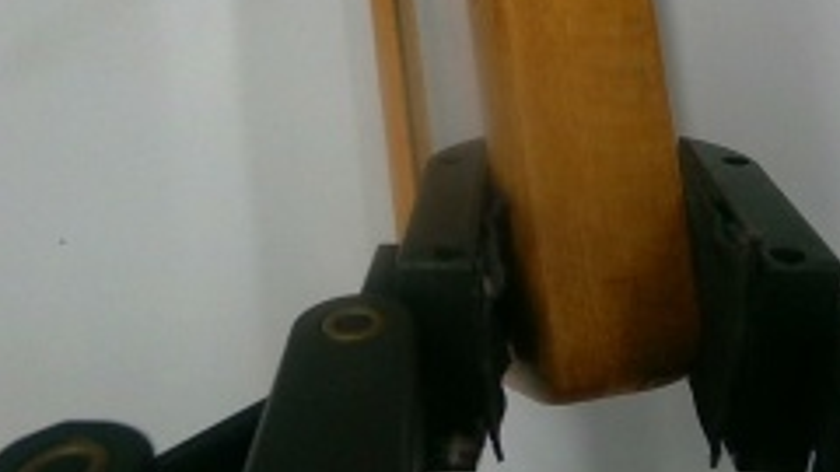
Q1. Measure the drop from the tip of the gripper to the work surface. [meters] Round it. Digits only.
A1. 0.10

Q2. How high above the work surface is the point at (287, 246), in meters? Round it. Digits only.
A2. 0.00

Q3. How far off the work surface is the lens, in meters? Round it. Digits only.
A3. 0.21

